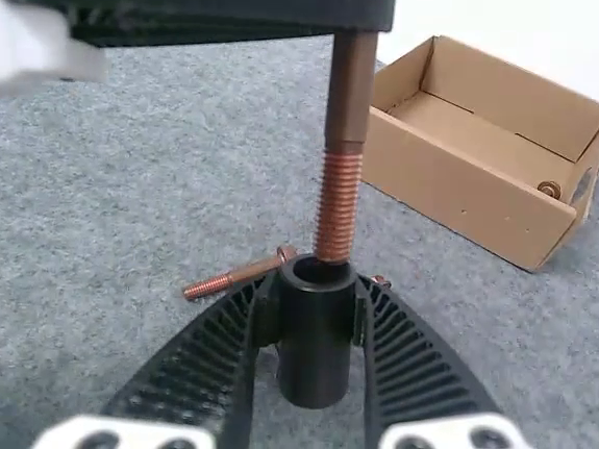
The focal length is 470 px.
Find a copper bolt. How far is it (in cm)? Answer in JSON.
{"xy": [219, 282], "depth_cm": 29.6}
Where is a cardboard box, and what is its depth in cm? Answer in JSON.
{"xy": [471, 130], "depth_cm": 49.4}
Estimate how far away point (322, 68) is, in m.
0.524
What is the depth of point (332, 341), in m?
0.110
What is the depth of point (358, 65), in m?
0.098
